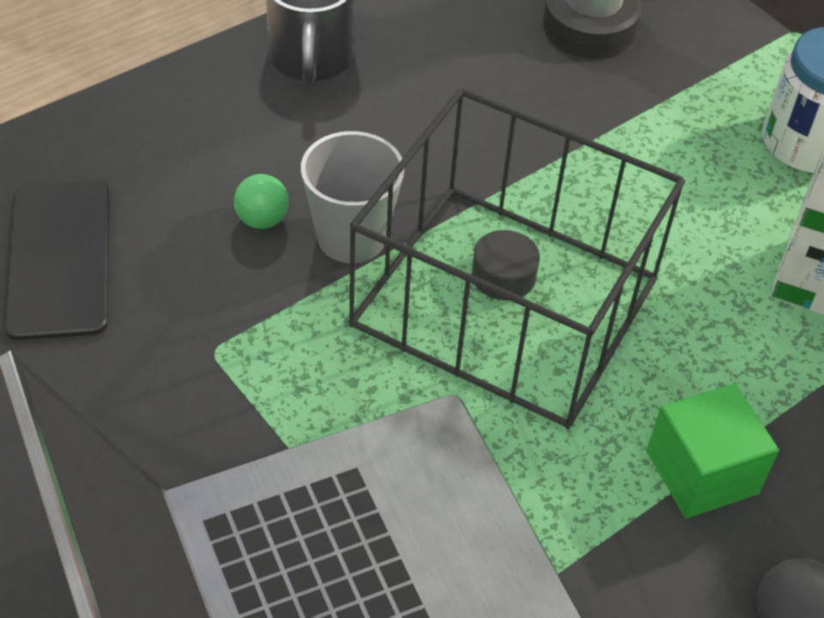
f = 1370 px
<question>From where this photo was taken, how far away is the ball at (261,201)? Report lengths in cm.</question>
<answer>about 106.3 centimeters</answer>
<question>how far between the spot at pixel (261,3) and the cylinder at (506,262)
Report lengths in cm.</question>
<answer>about 172.7 centimeters</answer>
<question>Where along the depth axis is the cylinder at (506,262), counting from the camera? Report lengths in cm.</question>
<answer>about 104.7 centimeters</answer>
